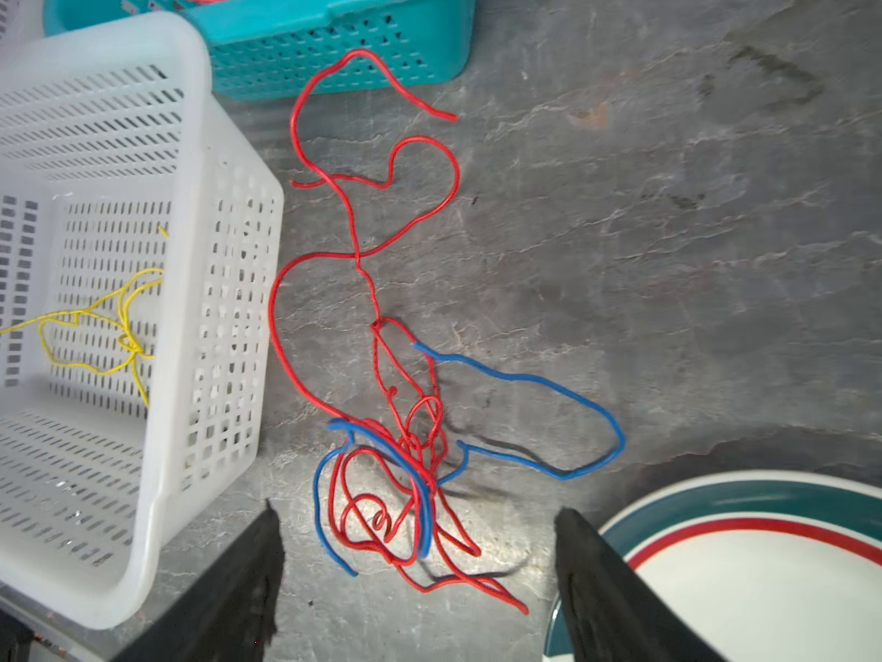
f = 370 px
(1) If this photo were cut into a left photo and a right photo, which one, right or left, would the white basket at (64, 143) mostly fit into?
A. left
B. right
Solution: A
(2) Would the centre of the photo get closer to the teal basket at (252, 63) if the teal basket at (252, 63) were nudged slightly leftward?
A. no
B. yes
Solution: A
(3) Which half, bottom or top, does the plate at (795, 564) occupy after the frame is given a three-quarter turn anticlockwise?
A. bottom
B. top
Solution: A
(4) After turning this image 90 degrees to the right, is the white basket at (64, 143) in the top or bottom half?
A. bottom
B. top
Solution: B
